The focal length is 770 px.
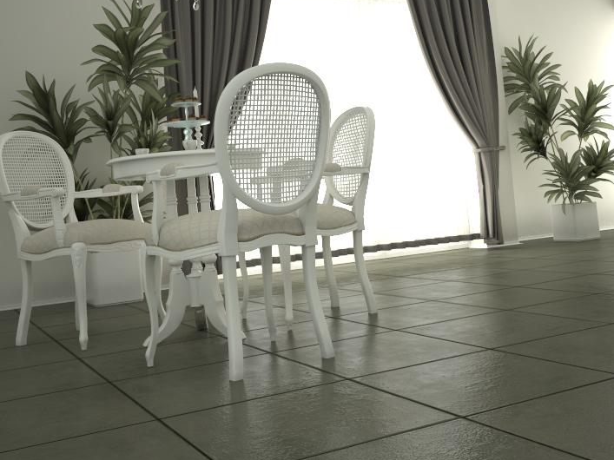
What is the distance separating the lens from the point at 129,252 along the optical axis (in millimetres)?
5259

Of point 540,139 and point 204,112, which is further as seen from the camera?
point 540,139

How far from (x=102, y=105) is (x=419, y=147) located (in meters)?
3.05

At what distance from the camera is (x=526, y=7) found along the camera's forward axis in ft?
26.4

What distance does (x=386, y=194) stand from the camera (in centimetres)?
675

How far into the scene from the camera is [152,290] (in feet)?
9.76

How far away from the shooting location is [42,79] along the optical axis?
556cm

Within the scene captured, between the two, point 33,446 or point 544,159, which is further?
point 544,159

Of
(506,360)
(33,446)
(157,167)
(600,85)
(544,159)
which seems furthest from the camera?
(544,159)

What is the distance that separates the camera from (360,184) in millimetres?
3849

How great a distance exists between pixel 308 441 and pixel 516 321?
163 cm

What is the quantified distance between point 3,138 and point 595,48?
271 inches

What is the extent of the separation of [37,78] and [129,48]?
91 centimetres

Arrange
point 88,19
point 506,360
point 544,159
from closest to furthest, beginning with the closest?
point 506,360 → point 88,19 → point 544,159

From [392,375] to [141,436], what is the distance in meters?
0.82

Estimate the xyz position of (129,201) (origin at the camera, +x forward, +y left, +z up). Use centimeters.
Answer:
(549, 126, 20)

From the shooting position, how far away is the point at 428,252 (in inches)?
290

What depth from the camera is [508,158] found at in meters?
7.51

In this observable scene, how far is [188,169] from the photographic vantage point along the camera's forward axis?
264 cm

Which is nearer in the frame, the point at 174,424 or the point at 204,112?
the point at 174,424

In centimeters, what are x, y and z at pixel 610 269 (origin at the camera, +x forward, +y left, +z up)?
(481, -191, -25)

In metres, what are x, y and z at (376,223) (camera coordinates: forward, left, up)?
(6.81, -0.62, 0.06)

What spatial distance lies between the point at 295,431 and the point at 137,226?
6.81ft
